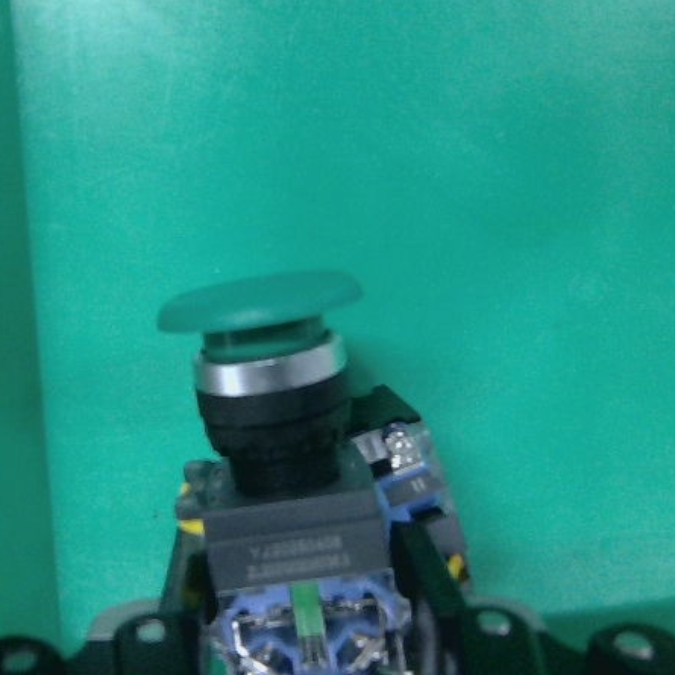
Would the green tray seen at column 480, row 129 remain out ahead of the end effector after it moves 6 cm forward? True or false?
false

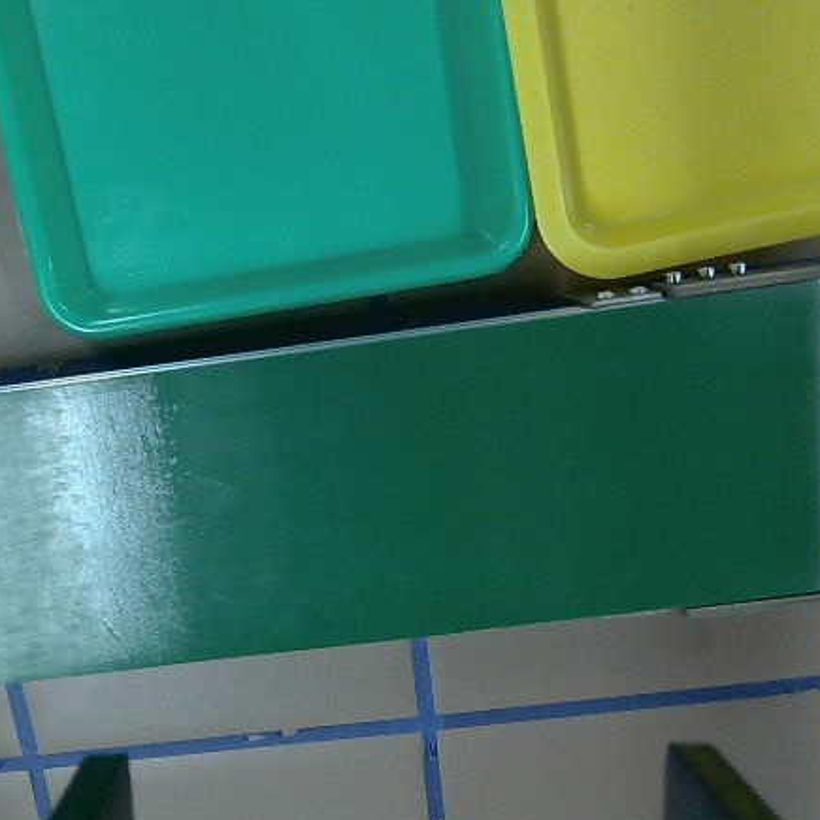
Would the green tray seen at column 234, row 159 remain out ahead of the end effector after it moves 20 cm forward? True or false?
true

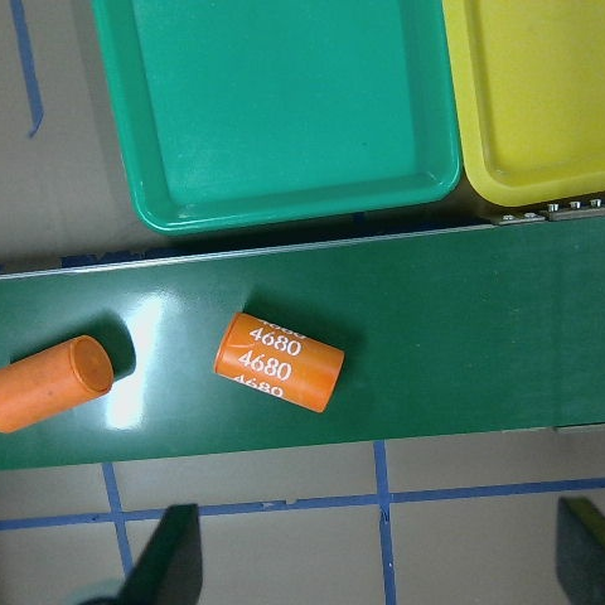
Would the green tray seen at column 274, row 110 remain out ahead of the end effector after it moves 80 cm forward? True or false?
false

